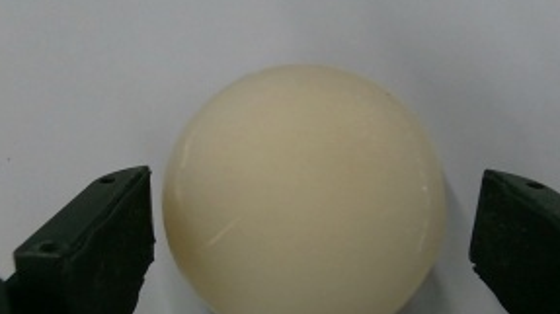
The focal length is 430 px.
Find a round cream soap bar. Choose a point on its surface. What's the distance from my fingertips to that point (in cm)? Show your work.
Where the fingertips would meet: pixel (304, 182), depth: about 11.2 cm
Round cream soap bar: pixel (303, 194), depth: about 9.3 cm
Forward = object depth - fingertip depth = 9.3 - 11.2 = -1.9 cm
Right of the fingertips: about -0.2 cm
Down from the fingertips: about 0.1 cm
Total distance = sqrt(forward^2 + right^2 + down^2) = sqrt((-1.9)^2 + (-0.2)^2 + 0.1^2) = 1.9 cm
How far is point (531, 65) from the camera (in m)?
0.132
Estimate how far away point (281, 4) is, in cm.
14.1
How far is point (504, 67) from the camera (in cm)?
13.3
